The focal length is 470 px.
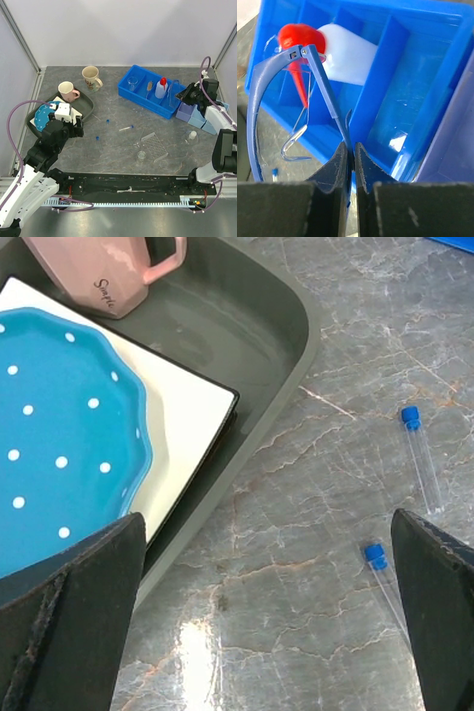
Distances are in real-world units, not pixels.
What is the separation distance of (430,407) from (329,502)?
0.384ft

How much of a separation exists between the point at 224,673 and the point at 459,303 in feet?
1.181

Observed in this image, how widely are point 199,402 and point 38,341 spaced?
4.74 inches

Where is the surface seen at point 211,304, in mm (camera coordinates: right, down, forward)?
(-22, -146, 409)

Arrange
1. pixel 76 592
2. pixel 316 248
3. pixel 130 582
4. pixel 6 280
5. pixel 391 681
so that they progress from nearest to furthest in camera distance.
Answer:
pixel 76 592 < pixel 130 582 < pixel 391 681 < pixel 6 280 < pixel 316 248

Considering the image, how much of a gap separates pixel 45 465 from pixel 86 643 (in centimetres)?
24.0

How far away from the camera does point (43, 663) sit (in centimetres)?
8.7

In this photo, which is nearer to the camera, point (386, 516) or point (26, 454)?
point (26, 454)

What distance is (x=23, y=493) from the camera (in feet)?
1.046

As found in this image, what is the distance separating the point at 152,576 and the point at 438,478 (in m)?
0.224

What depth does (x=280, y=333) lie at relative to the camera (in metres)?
0.383

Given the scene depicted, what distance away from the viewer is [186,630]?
33.4cm

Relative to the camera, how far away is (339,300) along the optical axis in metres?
0.408

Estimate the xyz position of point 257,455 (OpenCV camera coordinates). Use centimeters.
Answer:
(1.6, -1.4, 37.0)

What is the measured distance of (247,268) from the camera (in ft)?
1.183

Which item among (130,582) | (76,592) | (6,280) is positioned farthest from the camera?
(6,280)

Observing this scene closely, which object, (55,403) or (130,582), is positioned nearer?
(130,582)

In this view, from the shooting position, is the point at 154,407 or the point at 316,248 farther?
the point at 316,248

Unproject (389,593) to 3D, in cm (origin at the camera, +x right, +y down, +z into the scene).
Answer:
(10.8, 8.5, 33.1)

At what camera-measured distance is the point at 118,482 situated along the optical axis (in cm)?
31.5

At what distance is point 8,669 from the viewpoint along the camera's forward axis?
0.076 metres

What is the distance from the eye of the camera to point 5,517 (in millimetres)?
316

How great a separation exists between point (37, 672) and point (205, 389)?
0.903 ft
